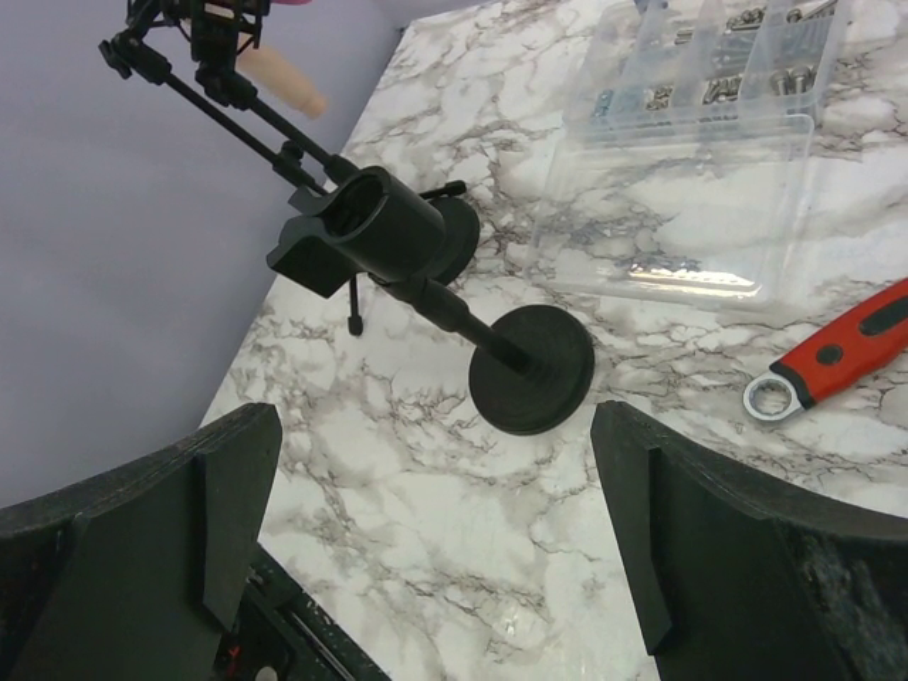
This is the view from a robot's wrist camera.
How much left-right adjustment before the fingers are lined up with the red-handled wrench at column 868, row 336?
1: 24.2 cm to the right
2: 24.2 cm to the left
1
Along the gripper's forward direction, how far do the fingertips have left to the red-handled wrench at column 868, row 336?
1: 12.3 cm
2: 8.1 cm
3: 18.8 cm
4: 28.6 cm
1
